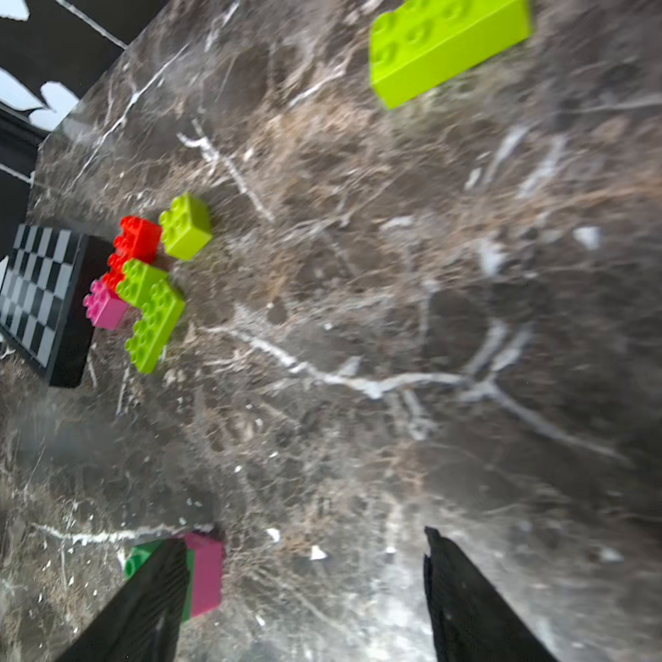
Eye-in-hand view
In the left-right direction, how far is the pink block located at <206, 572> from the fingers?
5 cm left.
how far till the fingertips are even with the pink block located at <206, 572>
7 cm.
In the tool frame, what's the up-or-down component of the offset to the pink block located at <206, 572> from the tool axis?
11 cm down.
